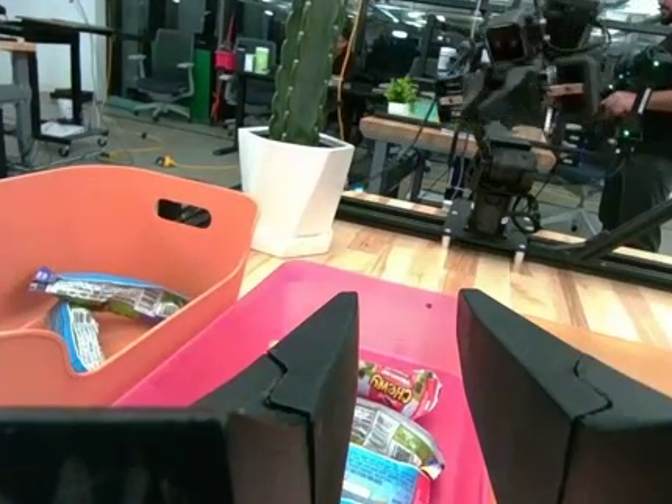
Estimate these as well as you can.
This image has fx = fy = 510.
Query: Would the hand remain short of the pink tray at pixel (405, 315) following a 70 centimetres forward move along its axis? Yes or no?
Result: No
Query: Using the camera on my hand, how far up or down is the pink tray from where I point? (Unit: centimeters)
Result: Down: 17.7 centimetres
